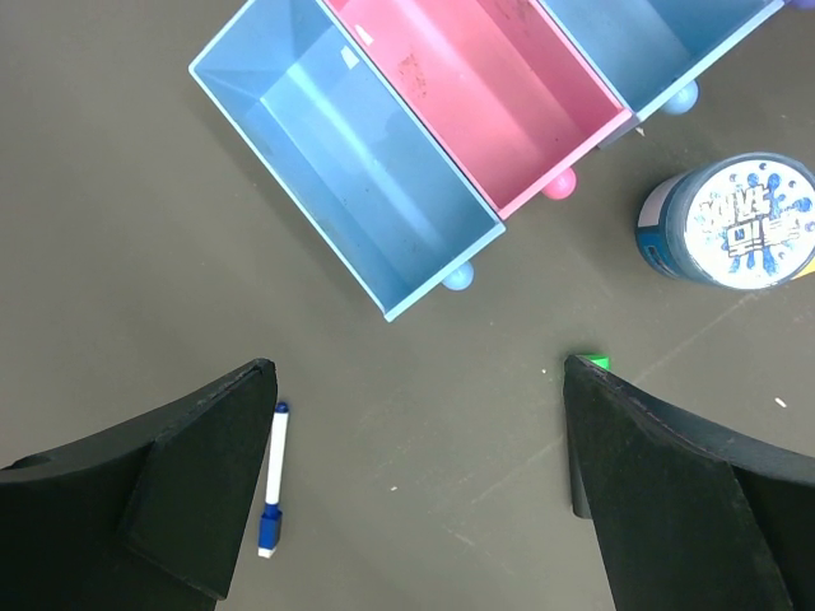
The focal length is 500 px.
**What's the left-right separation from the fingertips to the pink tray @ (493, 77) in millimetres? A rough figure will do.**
45 to the right

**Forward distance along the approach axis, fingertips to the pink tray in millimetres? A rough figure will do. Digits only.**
216

